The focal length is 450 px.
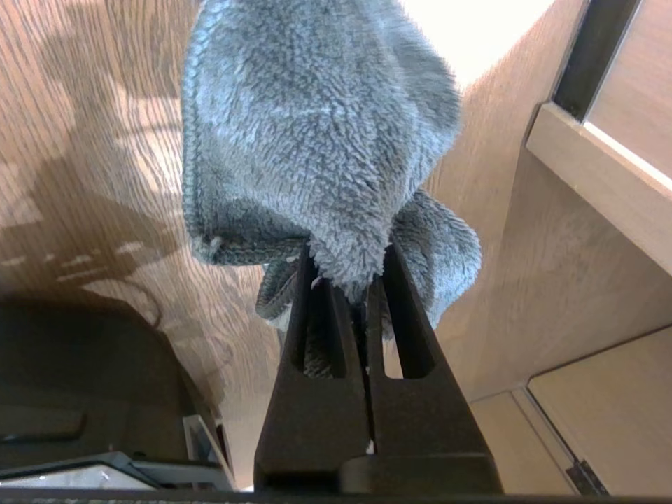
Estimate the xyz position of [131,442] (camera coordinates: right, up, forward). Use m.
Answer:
(-0.167, -0.155, 0.356)

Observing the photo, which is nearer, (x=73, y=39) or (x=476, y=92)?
(x=73, y=39)

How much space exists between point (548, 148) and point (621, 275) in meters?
0.522

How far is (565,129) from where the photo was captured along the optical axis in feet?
1.671

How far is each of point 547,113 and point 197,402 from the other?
569 mm

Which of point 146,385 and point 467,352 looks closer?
point 146,385

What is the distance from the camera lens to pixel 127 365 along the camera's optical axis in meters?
0.449

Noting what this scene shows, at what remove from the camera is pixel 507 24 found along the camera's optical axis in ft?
1.498

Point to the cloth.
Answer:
[316, 155]

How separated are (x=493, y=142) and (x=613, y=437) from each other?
0.706 meters

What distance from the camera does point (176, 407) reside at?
0.464 m

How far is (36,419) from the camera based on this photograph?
31.6 centimetres

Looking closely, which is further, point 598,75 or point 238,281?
point 238,281

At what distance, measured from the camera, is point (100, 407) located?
35.9 cm

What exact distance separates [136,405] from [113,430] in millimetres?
41

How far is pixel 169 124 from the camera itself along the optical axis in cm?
39.8

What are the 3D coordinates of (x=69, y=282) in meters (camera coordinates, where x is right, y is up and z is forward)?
(-0.294, -0.033, 0.476)

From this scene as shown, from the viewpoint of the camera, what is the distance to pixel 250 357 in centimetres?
68.5
